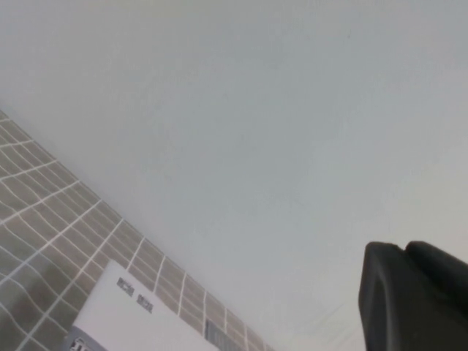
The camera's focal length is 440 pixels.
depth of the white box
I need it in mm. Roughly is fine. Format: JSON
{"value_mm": 385}

